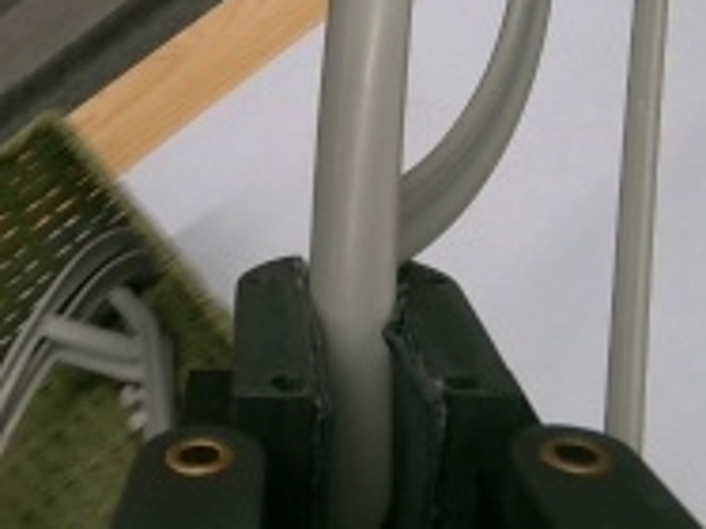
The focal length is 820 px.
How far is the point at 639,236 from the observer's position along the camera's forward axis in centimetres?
22.1

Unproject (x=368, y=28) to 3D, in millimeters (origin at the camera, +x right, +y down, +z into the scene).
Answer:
(1, -27, 97)

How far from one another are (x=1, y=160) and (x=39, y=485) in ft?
0.514

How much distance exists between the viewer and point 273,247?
0.437m

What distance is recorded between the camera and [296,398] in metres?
0.080

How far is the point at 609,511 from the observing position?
6.9cm

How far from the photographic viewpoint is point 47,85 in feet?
4.707

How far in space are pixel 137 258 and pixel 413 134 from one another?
0.547 ft

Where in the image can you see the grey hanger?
(364,111)

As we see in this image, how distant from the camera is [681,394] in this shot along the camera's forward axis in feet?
1.199

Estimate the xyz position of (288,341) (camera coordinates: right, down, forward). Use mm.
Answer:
(-7, 9, 90)

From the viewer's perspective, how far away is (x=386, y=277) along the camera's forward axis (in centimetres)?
9.8

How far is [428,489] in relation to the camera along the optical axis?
0.083 meters

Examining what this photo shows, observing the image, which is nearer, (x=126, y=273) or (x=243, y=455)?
(x=243, y=455)

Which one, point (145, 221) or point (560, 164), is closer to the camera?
point (145, 221)

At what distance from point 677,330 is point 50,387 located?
30.1cm

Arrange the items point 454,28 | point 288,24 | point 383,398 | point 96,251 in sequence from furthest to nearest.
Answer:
point 288,24 → point 454,28 → point 96,251 → point 383,398

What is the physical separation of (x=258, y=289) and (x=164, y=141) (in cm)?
42.4
